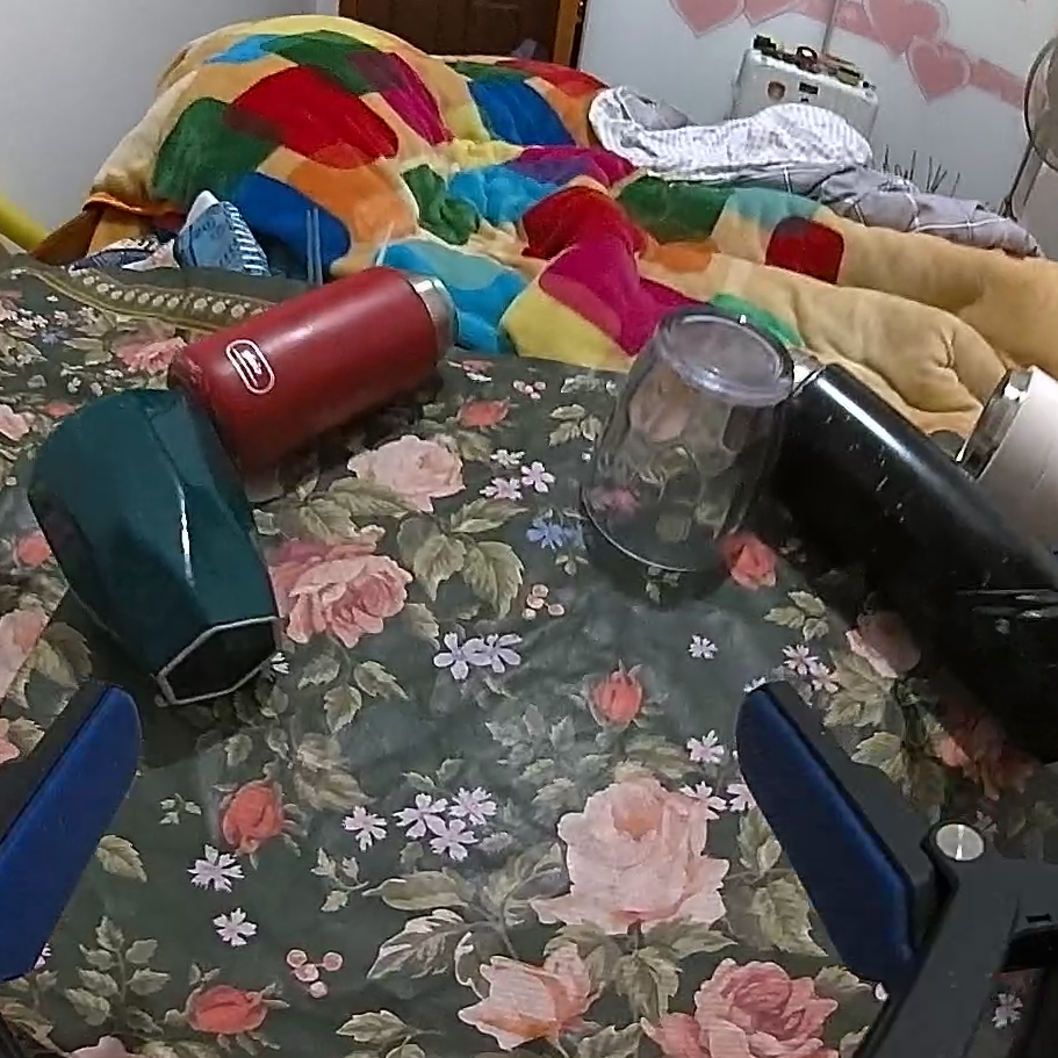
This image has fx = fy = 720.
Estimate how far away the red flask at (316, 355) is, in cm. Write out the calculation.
True size: about 5.7 cm
Opposite edges: (285, 299), (353, 421)
Apparent size = sqrt((353 - 285)^2 + (421 - 299)^2) = 140 px
Distance from the camera = focal length * true size / apparent size = 720 * 5.7 / 140 = 29.3 cm
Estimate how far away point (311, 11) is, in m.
2.29
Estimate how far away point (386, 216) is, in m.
0.60
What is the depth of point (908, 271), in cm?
58.9
